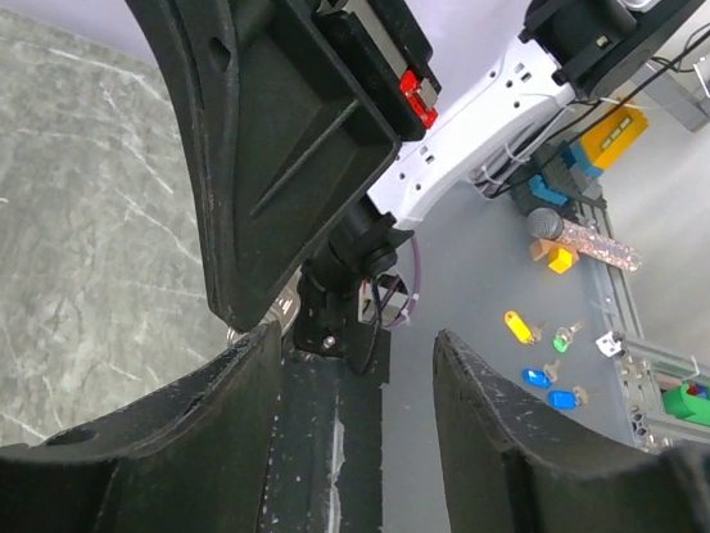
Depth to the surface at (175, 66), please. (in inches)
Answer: about 6.5in
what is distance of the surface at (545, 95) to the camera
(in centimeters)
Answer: about 45.1cm
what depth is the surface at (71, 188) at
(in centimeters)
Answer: about 56.9cm
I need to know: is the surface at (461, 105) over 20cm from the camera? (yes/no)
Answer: yes
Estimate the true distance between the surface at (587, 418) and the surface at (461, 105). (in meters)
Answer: about 0.458m
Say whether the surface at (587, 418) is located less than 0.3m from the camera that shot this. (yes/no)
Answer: no
